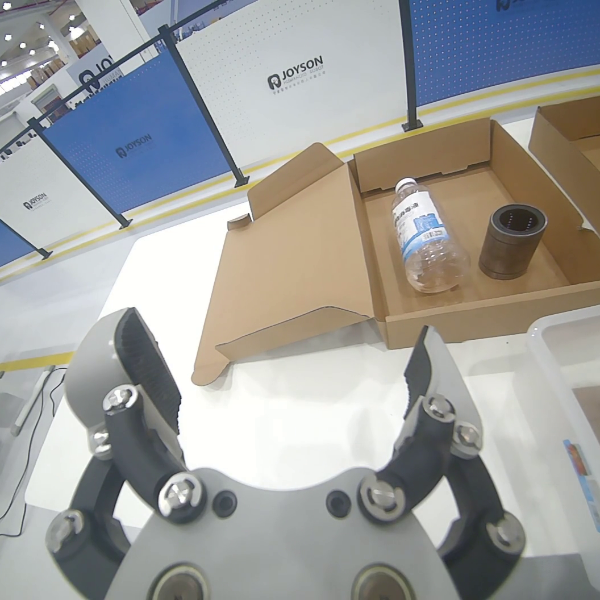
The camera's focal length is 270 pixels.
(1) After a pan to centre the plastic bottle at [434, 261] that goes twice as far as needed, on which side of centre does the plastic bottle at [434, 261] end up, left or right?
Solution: Left
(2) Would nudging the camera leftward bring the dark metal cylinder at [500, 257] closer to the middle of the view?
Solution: No
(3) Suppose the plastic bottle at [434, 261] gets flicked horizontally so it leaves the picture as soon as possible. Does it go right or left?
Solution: Right
